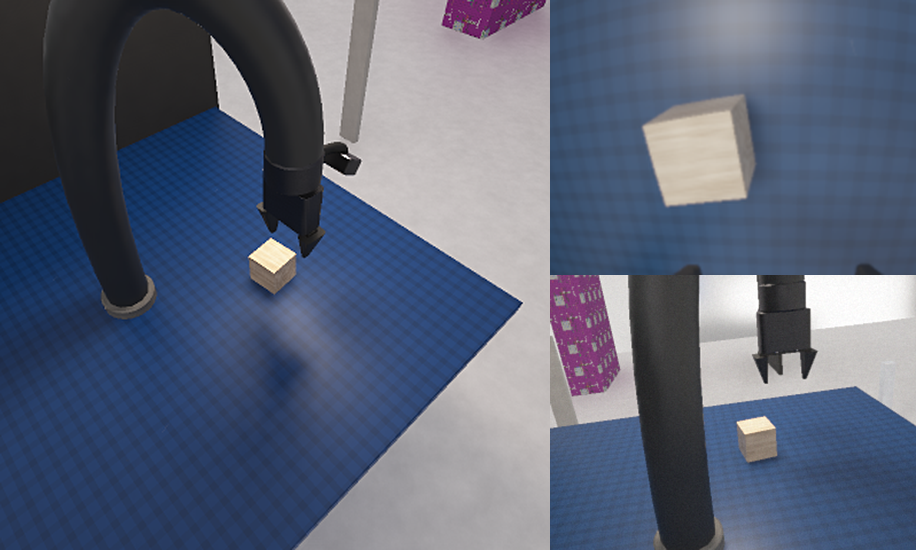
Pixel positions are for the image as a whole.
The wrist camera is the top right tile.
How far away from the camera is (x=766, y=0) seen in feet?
0.688

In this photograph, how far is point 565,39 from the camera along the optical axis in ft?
0.799

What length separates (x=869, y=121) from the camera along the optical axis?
22.2cm

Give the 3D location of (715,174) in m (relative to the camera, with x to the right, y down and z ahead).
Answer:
(-0.011, 0.023, 0.194)

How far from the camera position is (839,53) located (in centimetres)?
21.1

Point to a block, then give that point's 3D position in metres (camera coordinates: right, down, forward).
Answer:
(703,151), at (-0.018, 0.008, 0.191)

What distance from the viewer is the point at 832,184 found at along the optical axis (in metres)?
0.243

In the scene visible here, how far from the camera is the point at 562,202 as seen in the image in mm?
300

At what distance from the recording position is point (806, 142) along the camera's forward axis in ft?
0.775

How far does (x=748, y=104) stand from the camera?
0.235 m
